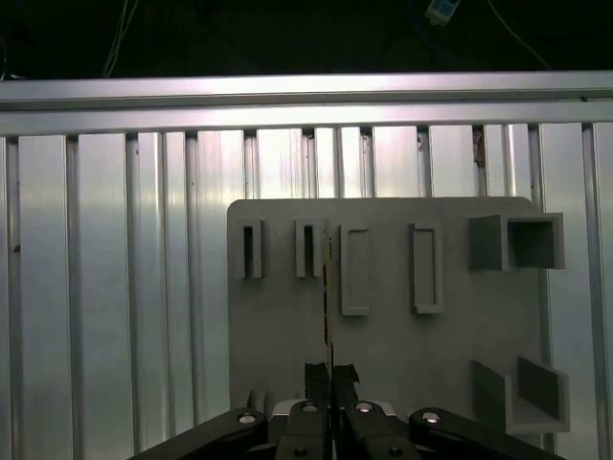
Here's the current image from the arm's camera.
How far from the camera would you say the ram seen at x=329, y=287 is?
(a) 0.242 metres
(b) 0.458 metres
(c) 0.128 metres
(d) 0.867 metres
(a) 0.242 metres
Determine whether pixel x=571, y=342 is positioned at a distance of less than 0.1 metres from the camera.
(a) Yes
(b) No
(b) No
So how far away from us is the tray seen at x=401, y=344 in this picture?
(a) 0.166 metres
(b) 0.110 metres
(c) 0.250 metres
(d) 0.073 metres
(c) 0.250 metres
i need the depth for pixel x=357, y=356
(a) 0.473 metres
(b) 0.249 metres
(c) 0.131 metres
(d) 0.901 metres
(b) 0.249 metres
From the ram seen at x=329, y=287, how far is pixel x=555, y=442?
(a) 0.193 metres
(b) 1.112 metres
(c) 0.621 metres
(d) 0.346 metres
(a) 0.193 metres
